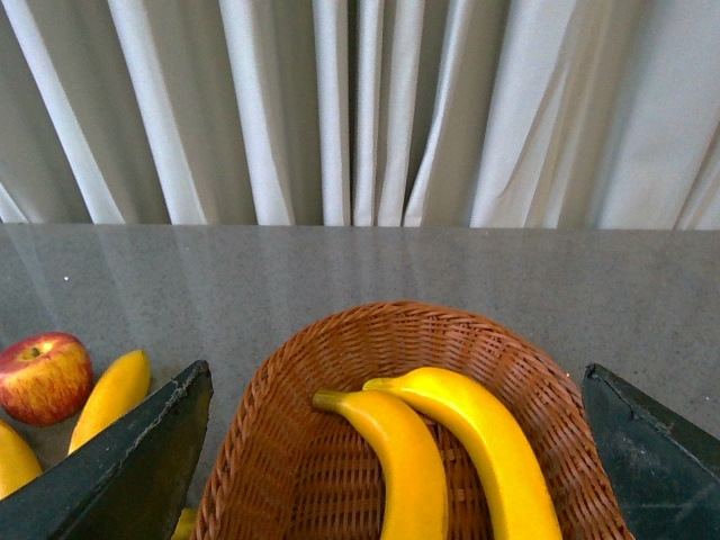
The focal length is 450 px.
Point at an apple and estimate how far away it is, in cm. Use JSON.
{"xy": [46, 370], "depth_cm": 35.7}
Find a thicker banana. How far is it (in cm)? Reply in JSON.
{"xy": [120, 388], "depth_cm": 36.2}
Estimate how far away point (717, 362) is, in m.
0.427
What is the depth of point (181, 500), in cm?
8.7
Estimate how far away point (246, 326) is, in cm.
47.8
